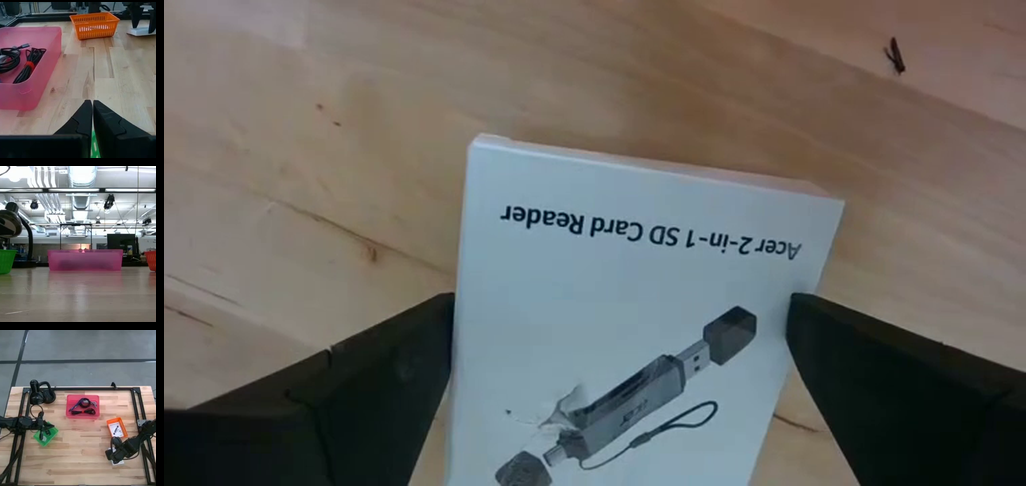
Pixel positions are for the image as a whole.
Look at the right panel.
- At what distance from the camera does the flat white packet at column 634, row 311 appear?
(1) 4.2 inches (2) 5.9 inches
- (1)
